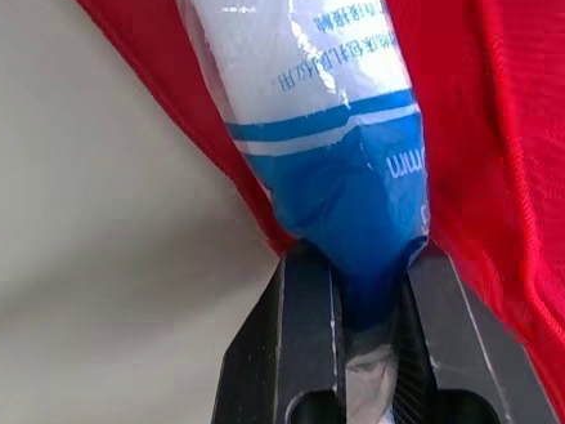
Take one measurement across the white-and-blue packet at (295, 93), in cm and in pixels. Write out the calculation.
Physical span ~ 2.8 cm
Endpoints: (224, 122), (400, 52)
Span in pixels = sqrt((400 - 224)**2 + (122 - 52)**2) = 189 px
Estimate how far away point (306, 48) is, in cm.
6.8
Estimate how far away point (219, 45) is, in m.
0.070
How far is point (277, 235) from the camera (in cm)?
11.1
